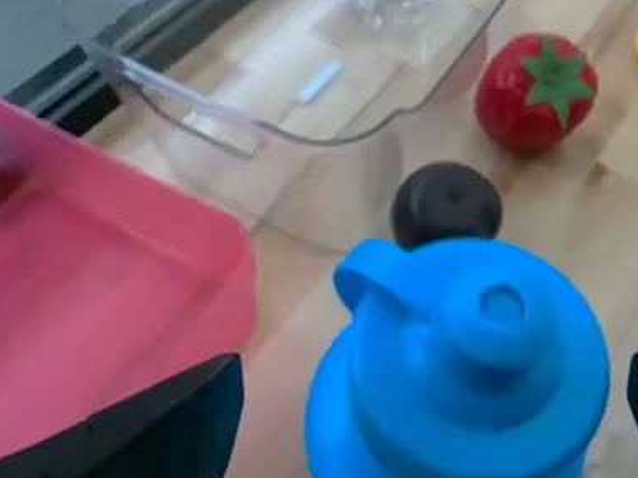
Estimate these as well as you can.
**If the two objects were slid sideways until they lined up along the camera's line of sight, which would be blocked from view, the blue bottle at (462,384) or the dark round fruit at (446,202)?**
The dark round fruit

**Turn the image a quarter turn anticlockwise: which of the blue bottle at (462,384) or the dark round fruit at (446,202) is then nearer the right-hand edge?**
The blue bottle

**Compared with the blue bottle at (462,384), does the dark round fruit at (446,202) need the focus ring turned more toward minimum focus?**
No

